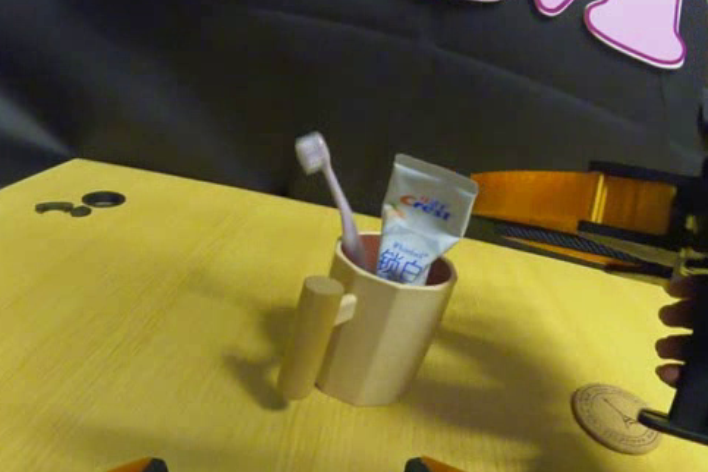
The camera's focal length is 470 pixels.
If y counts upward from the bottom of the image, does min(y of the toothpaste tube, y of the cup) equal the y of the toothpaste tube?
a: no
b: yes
a
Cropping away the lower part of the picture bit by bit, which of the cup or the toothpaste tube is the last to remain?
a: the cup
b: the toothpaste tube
b
